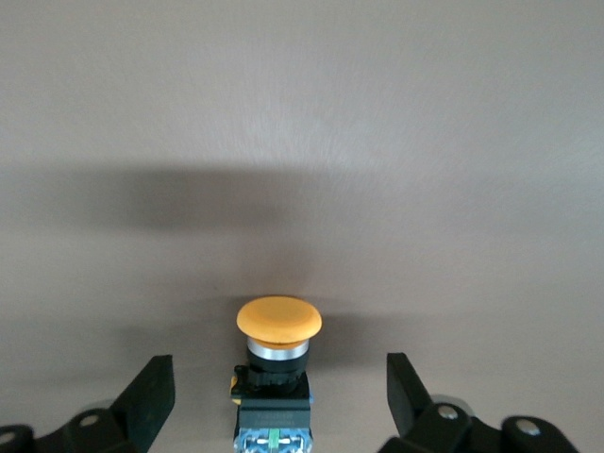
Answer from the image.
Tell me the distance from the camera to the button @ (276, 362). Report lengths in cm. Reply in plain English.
Depth: 15.8 centimeters.
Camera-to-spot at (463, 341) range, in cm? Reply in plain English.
Approximately 19.4 centimeters.
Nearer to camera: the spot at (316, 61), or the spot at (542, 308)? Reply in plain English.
Closer: the spot at (316, 61)
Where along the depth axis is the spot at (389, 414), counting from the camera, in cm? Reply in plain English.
It's roughly 19.6 centimeters from the lens.
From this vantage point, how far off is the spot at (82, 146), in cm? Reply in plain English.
15.9 centimeters or so.
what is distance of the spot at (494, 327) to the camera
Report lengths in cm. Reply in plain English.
I'd estimate 19.5 centimeters.
